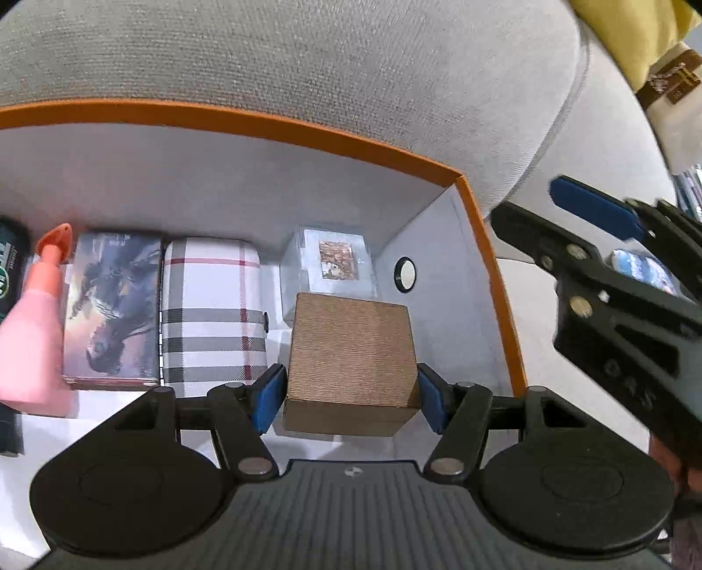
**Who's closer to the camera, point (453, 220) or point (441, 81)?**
Point (453, 220) is closer to the camera.

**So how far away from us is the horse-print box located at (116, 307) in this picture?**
Roughly 5.2 inches.

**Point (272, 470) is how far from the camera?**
Point (272, 470) sits about 2.3 inches away.

